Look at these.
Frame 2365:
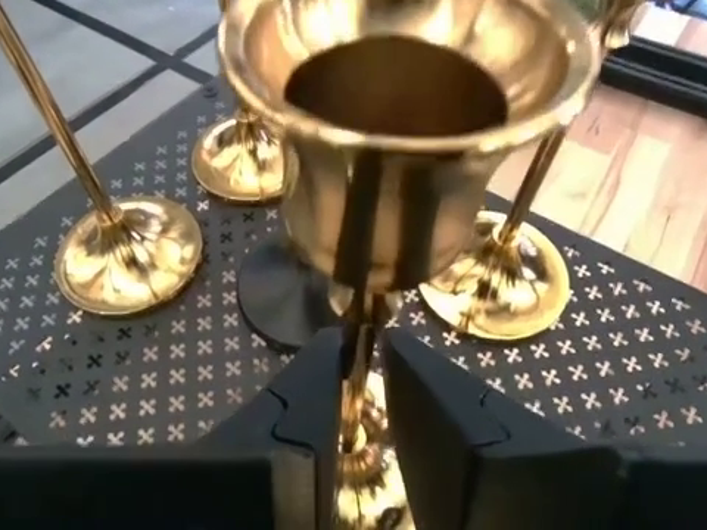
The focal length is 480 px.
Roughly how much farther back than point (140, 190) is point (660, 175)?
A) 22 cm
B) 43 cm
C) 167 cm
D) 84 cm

A) 22 cm

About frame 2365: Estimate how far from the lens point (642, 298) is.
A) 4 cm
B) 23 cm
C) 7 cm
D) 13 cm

B) 23 cm

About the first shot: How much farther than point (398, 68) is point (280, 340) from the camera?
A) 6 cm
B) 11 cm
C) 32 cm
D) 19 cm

B) 11 cm

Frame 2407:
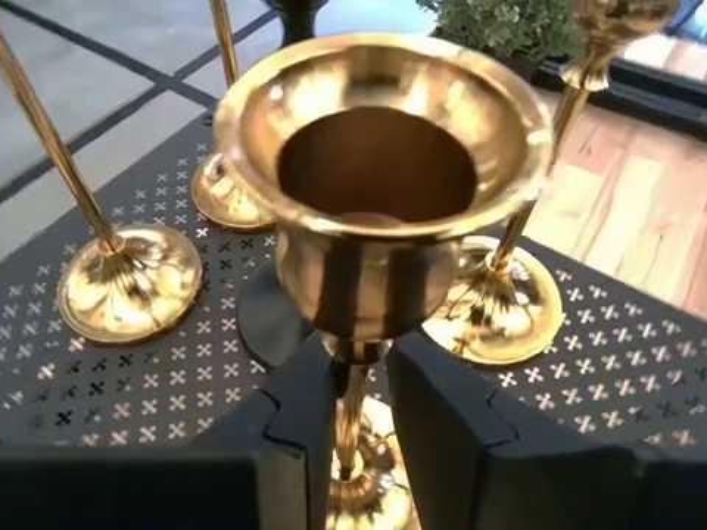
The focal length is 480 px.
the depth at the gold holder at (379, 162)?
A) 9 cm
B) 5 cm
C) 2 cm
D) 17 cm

A) 9 cm

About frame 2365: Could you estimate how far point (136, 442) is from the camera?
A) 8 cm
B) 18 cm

B) 18 cm

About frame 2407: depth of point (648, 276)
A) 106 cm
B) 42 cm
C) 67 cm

B) 42 cm

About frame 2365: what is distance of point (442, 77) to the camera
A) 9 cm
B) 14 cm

A) 9 cm

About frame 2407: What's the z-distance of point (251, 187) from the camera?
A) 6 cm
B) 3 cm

A) 6 cm

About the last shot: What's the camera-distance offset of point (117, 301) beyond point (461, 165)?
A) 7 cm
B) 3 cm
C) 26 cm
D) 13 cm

D) 13 cm

